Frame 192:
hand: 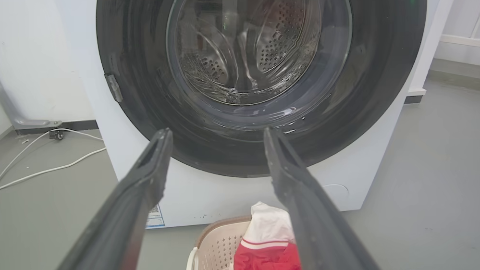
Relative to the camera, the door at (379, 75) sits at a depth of 40.2 centimetres.
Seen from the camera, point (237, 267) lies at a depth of 50.8 centimetres.
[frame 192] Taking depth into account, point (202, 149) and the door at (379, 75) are 33.5 centimetres apart.
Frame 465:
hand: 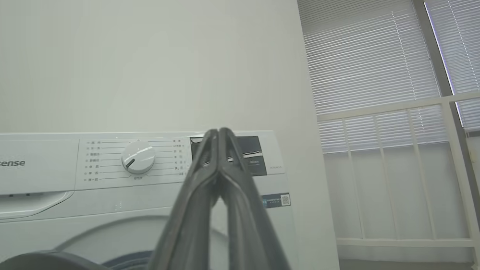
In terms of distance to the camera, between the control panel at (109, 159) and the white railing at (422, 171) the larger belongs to the white railing.
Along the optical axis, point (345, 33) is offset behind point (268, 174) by 106.7 centimetres.
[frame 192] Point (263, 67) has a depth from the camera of 47.2 centimetres.
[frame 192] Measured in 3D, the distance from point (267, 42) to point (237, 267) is 46.0 centimetres.
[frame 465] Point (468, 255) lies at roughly 134.9 centimetres from the camera.
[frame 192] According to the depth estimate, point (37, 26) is 81.6 centimetres from the camera.
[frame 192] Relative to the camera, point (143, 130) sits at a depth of 41.9 centimetres.
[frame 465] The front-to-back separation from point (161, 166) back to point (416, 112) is 102.3 centimetres.
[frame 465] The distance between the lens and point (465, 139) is 133.3 centimetres.
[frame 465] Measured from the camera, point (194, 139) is 46.4 centimetres away.
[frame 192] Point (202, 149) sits 45.6 centimetres from the camera.
